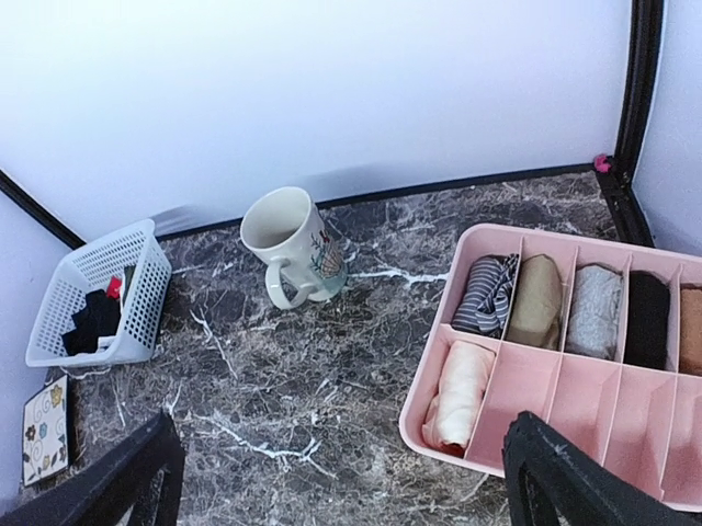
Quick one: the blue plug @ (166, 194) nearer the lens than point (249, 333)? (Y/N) I don't see any blue plug in this image.
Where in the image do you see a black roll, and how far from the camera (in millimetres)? (647, 318), 279 mm
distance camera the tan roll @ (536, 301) 341 mm.
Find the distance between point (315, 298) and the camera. 498 mm.
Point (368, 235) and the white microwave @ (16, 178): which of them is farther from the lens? The camera can't see the white microwave from here.
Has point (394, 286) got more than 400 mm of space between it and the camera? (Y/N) Y.
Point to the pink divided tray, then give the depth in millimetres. (430, 378), 333 mm
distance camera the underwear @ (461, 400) 309 mm.
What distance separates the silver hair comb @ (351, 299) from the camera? This photo doesn't show any silver hair comb.
